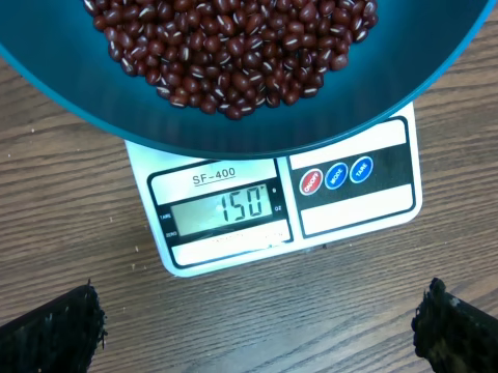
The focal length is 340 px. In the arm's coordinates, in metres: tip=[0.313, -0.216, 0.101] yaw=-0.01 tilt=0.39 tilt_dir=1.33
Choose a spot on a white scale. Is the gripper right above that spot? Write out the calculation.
White scale: at (239, 211)
Where the gripper would land: (250, 234)
Offset right in the picture ≈ -0.006 m
Offset up in the picture ≈ 0.014 m
Picture right, in the arm's axes = (cos(yaw), sin(yaw)) = (cos(-0.01), sin(-0.01)) = (1.000, -0.010)
Picture up, in the arm's axes = (-sin(yaw), cos(yaw)) = (0.010, 1.000)
Move = offset right × picture right + offset up × picture up = -0.006 × (1.000, -0.010) + 0.014 × (0.010, 1.000) = (-0.006, 0.014) m
Goal = tip + move = (0.313, -0.216) + (-0.006, 0.014) = (0.307, -0.202) m
Length of the move = √((-0.006)² + 0.014²) = 0.015 m
Lined up (within 0.02 m)? 0.015 < 0.02, so yes
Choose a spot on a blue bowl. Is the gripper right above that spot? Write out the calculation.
Blue bowl: at (40, 31)
Where the gripper would land: (250, 234)
Offset right in the picture ≈ -0.071 m
Offset up in the picture ≈ 0.083 m
Picture right, in the arm's axes = (cos(yaw), sin(yaw)) = (cos(-0.01), sin(-0.01)) = (1.000, -0.010)
Picture up, in the arm's axes = (-sin(yaw), cos(yaw)) = (0.010, 1.000)
Move = offset right × picture right + offset up × picture up = -0.071 × (1.000, -0.010) + 0.083 × (0.010, 1.000) = (-0.070, 0.084) m
Goal = tip + move = (0.313, -0.216) + (-0.070, 0.084) = (0.243, -0.132) m
Length of the move = √((-0.070)² + 0.084²) = 0.109 m
Lined up (within 0.02 m)? 0.109 ≥ 0.02, so no
